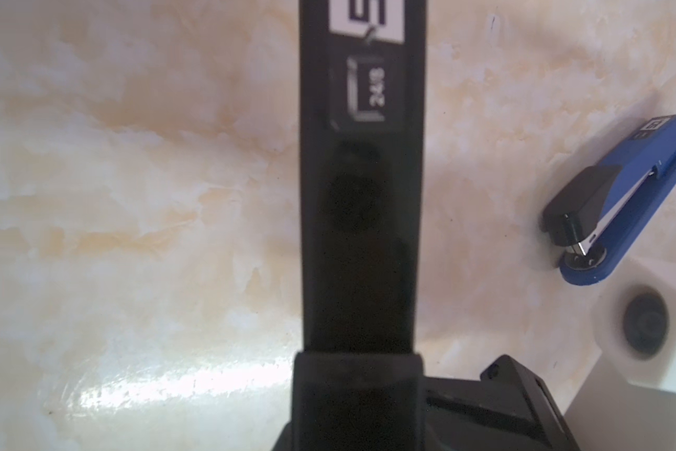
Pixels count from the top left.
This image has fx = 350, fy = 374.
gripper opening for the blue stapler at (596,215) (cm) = 6.2
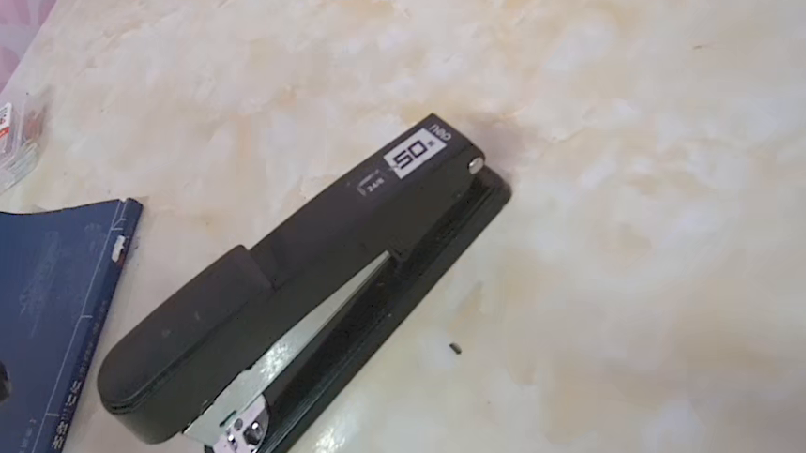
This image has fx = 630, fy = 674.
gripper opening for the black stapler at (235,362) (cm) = 5.8
